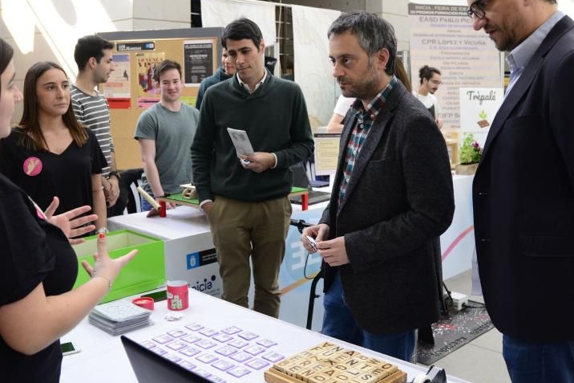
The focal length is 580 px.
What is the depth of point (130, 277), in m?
2.016
